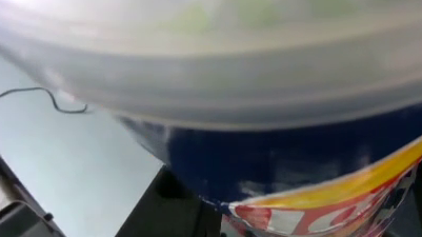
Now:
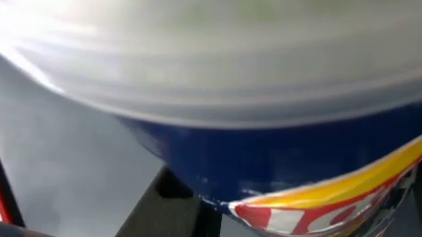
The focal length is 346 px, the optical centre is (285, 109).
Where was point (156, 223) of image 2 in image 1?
on the gripper
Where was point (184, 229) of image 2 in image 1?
on the gripper
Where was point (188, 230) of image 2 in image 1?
on the gripper
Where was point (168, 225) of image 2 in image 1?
on the gripper
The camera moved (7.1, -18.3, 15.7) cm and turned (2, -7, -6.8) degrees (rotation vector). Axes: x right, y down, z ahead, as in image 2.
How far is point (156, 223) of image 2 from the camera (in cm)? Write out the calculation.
Match in image 1: it moves with the camera, so can't triangulate
Depth by eye ≈ 7.6 cm
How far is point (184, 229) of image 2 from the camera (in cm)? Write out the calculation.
Match in image 1: it moves with the camera, so can't triangulate
Depth by eye ≈ 7.6 cm
